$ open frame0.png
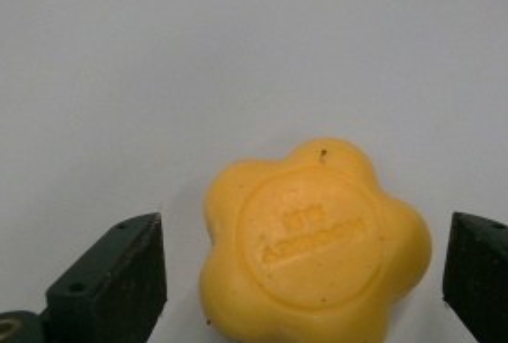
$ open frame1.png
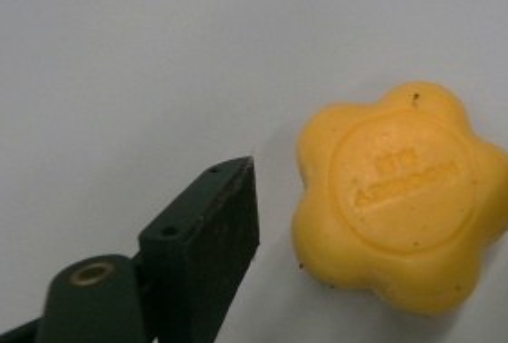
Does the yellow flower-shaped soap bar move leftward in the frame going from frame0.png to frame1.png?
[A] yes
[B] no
B
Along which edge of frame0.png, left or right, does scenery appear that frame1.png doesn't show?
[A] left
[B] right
B
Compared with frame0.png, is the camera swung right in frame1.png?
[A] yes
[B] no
B
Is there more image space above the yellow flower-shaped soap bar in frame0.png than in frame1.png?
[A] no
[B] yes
B
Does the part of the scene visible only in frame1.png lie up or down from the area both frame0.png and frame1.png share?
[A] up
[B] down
B
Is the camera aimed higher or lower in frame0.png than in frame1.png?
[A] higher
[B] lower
A
